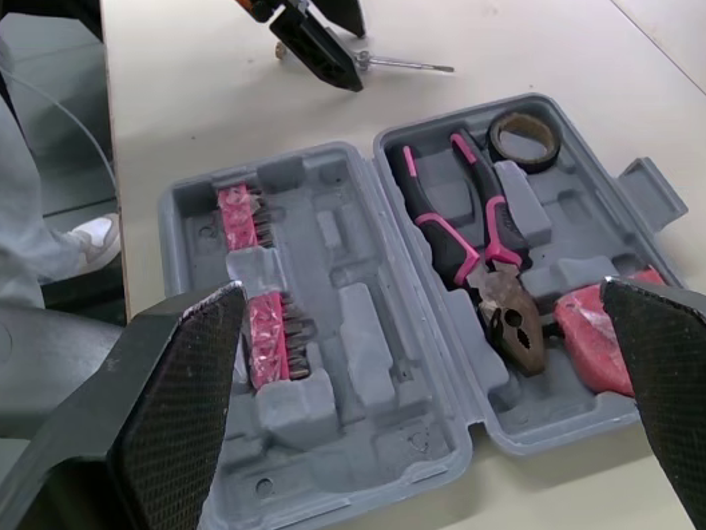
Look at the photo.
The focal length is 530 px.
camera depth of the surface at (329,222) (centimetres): 29.9
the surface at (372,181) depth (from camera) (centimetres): 30.1
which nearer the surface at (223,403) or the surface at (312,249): surface at (223,403)
